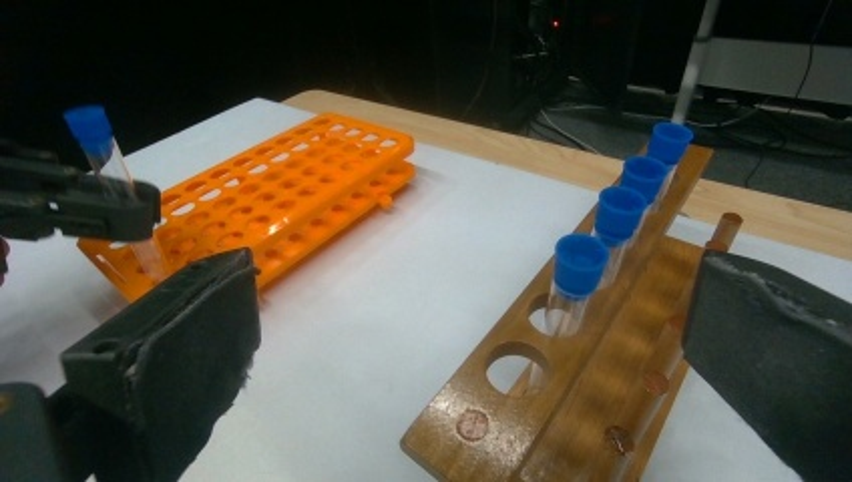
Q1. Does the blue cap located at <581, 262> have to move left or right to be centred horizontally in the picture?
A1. Left

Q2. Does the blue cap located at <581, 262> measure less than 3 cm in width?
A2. Yes

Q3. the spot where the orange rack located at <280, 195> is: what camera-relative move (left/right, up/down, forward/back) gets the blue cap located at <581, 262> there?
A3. Left: 15.9 cm; up: 4.1 cm; forward: 18.6 cm

